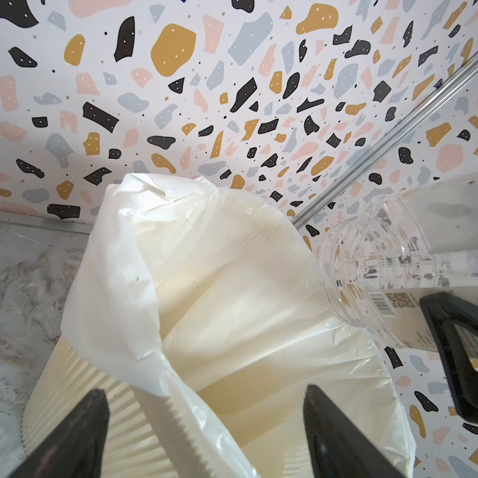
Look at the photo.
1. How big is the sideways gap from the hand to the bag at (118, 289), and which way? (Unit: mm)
40mm to the left
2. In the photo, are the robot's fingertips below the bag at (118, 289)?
yes
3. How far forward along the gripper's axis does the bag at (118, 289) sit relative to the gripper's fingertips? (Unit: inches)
1.5in
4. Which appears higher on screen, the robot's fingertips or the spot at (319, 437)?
the robot's fingertips
